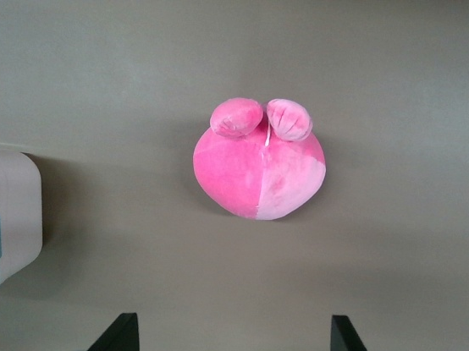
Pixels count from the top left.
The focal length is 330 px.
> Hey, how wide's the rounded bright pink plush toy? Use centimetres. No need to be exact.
around 18cm
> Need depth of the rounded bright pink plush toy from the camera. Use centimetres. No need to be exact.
around 39cm
